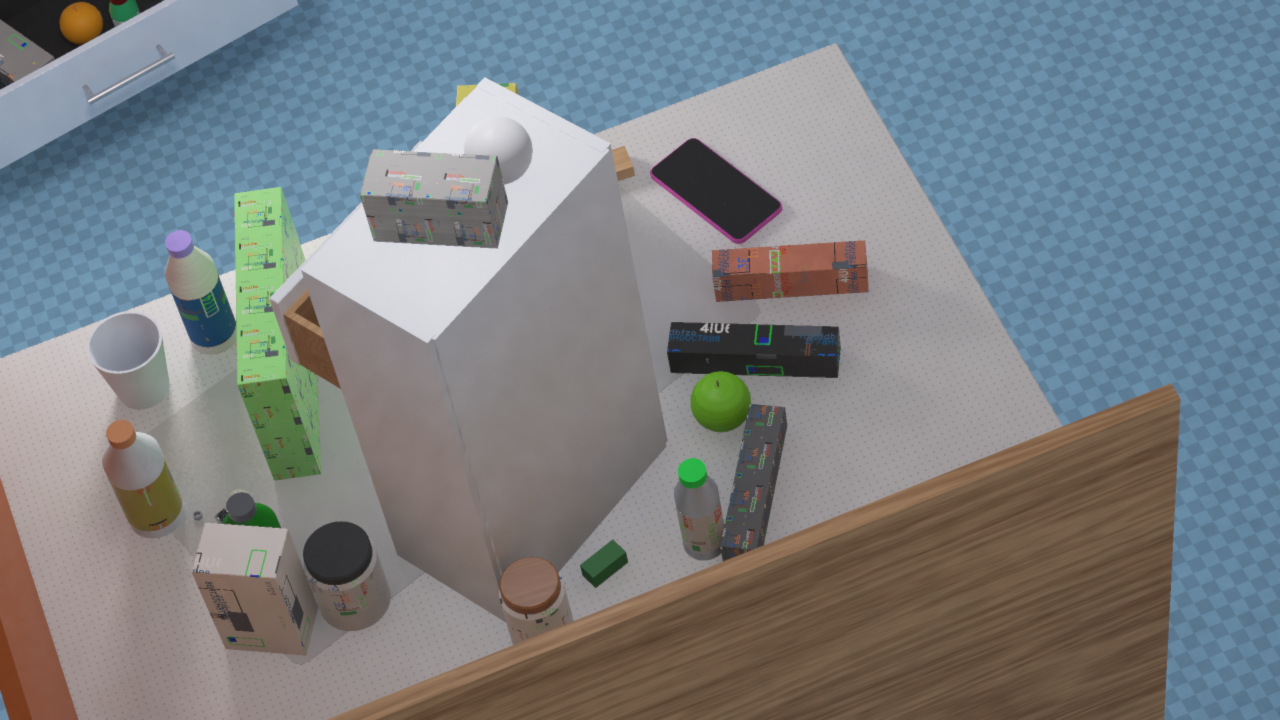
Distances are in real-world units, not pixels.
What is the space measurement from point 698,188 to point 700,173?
0.02 metres

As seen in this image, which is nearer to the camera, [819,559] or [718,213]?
[819,559]

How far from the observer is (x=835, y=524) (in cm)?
292.5

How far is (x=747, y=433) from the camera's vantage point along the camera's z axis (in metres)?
3.38

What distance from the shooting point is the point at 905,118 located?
184.31 inches

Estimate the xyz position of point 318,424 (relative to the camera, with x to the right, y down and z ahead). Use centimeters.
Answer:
(-36.4, 7.3, 349.1)

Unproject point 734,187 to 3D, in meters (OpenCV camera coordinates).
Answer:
(0.111, -0.203, 3.620)

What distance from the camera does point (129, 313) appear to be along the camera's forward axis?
3.51 m

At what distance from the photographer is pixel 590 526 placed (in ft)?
11.03

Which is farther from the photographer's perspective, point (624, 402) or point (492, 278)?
point (624, 402)

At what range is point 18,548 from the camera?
338.8cm

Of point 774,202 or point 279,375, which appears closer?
point 279,375

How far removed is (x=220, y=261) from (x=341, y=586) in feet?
4.92

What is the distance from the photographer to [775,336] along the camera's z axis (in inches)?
135.67

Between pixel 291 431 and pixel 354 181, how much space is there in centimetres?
139.3

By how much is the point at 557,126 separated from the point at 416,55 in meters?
1.88

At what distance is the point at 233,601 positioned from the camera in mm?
3249
